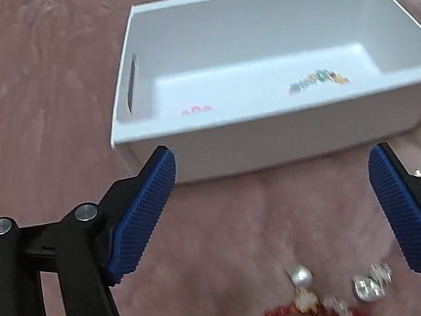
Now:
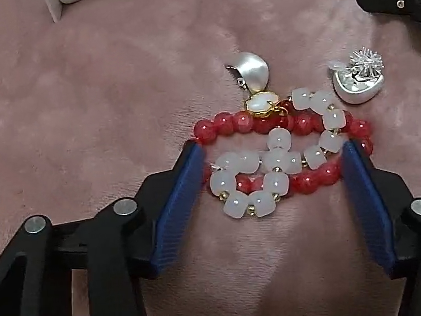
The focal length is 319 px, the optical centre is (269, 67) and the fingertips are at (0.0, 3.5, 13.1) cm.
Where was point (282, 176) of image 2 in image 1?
out of view
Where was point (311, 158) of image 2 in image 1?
out of view
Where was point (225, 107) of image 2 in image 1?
[281, 300]
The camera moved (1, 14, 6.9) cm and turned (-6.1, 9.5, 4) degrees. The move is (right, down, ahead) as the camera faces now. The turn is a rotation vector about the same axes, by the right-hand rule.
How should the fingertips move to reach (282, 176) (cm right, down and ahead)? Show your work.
Same point in image 1: out of view, so can't triangulate
Depth ≈ 11.9 cm
Right of the camera ≈ 0.5 cm
Down from the camera ≈ 4.3 cm
Offset = (right, down, depth) - fingertips = (0.5, 4.3, 11.9) - (0.0, 3.5, 13.1) = (0.5, 0.8, -1.2) cm
Would the fingertips close on that exact spot? yes
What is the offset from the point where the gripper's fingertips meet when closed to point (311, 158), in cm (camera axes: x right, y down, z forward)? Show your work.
Same point in image 1: out of view, so can't triangulate
Depth ≈ 12.5 cm
Right of the camera = (x - centre x) × depth / focal length = (311 - 269) × 12.5 / 319 = 1.6 cm
Down from the camera = (y - centre y) × depth / focal length = (158 - 67) × 12.5 / 319 = 3.6 cm
Offset = (right, down, depth) - fingertips = (1.6, 3.6, 12.5) - (0.0, 3.5, 13.1) = (1.6, 0.1, -0.6) cm
Would the fingertips close on that exact spot? yes
